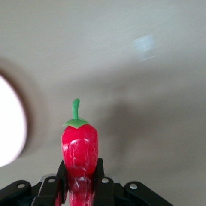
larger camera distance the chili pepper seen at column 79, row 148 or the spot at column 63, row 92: The spot at column 63, row 92.
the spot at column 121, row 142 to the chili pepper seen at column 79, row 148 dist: 15.9 cm.
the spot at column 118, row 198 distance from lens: 10.6 cm.
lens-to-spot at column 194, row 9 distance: 21.0 cm.
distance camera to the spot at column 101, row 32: 23.3 cm.
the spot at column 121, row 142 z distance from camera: 27.2 cm.
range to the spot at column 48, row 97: 27.0 cm.
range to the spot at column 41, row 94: 27.1 cm.
